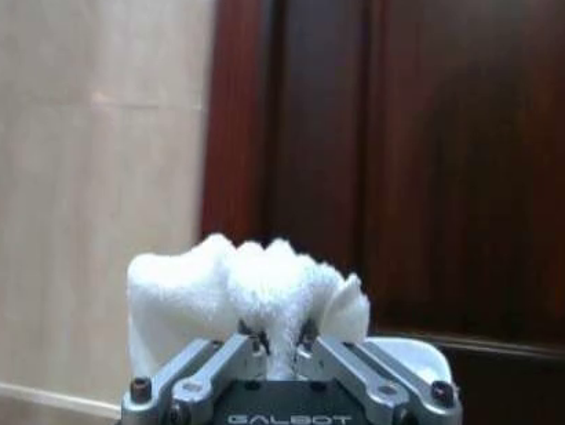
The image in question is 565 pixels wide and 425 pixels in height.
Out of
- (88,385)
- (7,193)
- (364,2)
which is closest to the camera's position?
(88,385)

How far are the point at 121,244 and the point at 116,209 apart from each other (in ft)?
0.127

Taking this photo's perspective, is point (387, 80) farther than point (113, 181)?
Yes

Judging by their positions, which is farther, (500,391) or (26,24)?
(26,24)

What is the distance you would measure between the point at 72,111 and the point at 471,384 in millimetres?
612

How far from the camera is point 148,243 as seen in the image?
1.915 ft

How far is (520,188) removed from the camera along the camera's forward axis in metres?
0.634

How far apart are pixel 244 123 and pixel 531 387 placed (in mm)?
441

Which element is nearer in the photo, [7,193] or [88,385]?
[88,385]

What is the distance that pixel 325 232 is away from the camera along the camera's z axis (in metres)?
0.658

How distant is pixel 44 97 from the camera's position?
63.4 cm

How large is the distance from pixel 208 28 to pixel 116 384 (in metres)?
0.376

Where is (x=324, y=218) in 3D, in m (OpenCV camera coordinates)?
(0.059, 0.006, 0.661)

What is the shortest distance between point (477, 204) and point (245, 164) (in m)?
0.325

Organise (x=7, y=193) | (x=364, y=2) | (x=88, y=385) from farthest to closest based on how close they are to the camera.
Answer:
(x=364, y=2), (x=7, y=193), (x=88, y=385)

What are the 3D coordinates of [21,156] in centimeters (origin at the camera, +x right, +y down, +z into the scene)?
(-38.0, -6.1, 62.5)

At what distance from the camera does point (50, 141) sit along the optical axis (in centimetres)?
62.3

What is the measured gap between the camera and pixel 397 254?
642 millimetres

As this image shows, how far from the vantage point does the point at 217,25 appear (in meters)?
0.591

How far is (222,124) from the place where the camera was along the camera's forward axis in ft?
1.875

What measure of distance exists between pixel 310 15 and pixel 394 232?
28.3 centimetres

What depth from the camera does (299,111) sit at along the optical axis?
0.687m

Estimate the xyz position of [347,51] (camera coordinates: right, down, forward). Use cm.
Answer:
(9.9, -18.5, 69.0)
